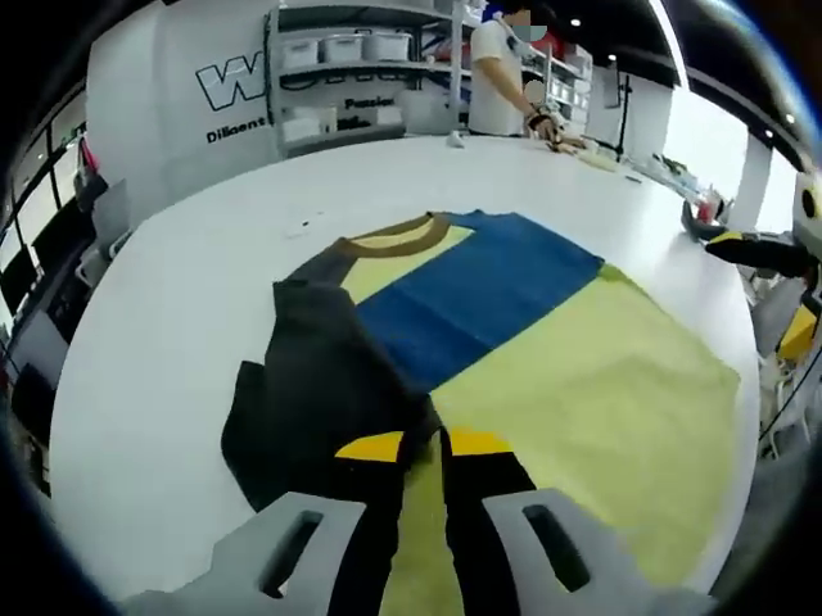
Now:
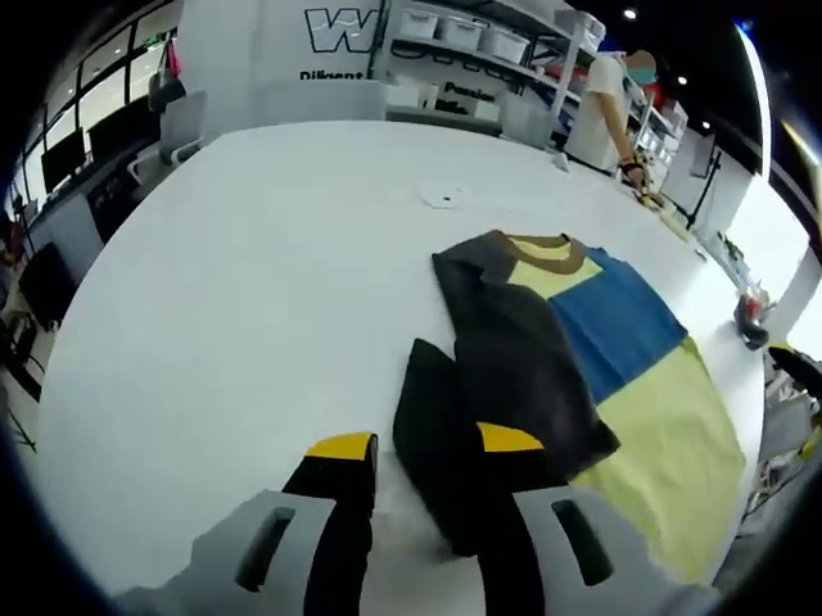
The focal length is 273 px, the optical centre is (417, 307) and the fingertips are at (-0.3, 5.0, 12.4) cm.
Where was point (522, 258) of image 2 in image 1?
[363, 255]
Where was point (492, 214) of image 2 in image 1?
[349, 222]
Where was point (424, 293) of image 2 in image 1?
[265, 318]
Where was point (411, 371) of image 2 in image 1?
[236, 395]
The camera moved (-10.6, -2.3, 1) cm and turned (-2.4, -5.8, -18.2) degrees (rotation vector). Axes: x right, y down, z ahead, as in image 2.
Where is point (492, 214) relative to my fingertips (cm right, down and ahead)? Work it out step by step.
Same point in image 1: (349, 222)
Lens distortion: too large to triangulate
Estimated depth ≈ 31.3 cm
Right of the camera ≈ 9.2 cm
Down from the camera ≈ -11.4 cm
Offset = (right, down, depth) − fingertips = (9.2, -11.4, 31.3) − (-0.3, 5.0, 12.4) = (9.5, -16.4, 18.9) cm
Between the fingers? no
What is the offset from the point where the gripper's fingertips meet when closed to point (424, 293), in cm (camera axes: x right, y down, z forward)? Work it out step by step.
Same point in image 1: (265, 318)
Lens distortion: too large to triangulate
Estimated depth ≈ 19.8 cm
Right of the camera = (x − centre x) × depth ÷ focal length = (424 − 417) × 19.8 ÷ 273 = 0.5 cm
Down from the camera = (y − centre y) × depth ÷ focal length = (293 − 307) × 19.8 ÷ 273 = -1.0 cm
Offset = (right, down, depth) − fingertips = (0.5, -1.0, 19.8) − (-0.3, 5.0, 12.4) = (0.8, -6.0, 7.4) cm
Between the fingers? no
